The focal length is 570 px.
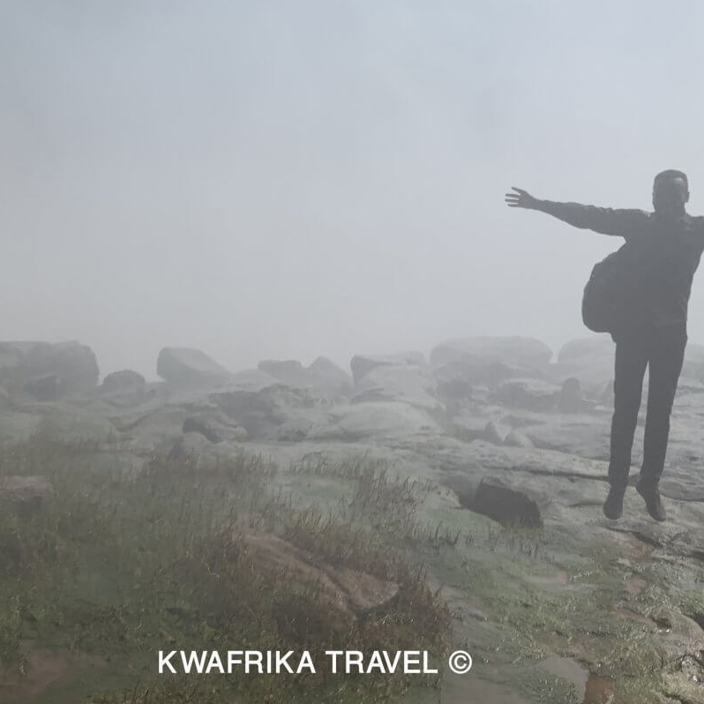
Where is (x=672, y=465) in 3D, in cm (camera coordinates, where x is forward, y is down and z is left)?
(1107, 217, -606)

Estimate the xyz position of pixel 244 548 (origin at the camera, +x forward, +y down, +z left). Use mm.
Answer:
(5796, 2053, 1123)

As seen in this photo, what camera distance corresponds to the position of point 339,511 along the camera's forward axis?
27.3 feet

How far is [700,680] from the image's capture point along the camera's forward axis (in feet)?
14.9

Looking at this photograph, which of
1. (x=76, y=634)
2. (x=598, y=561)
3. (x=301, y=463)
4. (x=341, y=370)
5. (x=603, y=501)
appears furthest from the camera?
(x=341, y=370)

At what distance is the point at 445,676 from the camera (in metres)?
4.45

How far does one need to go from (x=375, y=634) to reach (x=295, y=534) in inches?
78.4

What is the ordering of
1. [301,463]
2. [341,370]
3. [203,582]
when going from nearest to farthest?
[203,582] < [301,463] < [341,370]

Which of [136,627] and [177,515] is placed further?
[177,515]

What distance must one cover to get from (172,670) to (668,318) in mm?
6490

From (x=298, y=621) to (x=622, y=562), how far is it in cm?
435

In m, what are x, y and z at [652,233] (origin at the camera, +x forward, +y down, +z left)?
(7.11, -1.42, -3.62)

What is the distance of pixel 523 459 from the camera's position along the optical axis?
11309mm

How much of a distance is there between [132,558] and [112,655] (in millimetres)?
1672

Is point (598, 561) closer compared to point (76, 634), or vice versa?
point (76, 634)

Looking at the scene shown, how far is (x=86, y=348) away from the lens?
31.1 meters

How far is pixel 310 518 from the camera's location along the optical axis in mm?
7421

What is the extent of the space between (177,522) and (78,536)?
1.22 metres

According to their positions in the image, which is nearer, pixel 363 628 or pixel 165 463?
pixel 363 628

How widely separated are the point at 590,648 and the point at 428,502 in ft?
13.9

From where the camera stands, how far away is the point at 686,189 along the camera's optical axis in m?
7.15

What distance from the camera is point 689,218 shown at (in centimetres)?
705

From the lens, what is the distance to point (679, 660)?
4.78 metres
